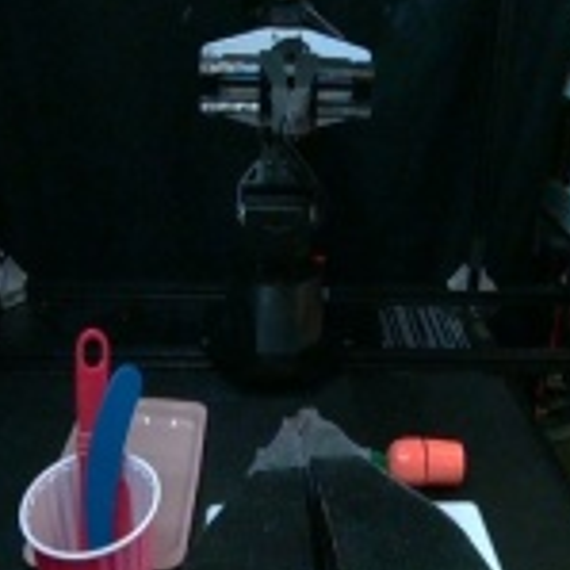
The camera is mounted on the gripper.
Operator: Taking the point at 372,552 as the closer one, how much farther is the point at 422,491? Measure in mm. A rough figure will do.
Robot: 493mm farther.
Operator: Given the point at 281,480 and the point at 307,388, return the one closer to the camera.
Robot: The point at 281,480, I think.
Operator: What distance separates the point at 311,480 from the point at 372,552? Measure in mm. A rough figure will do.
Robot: Approximately 32mm.
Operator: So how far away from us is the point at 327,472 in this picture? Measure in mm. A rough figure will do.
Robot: About 116mm from the camera.
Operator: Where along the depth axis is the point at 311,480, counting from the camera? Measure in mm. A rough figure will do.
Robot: Estimated at 116mm.
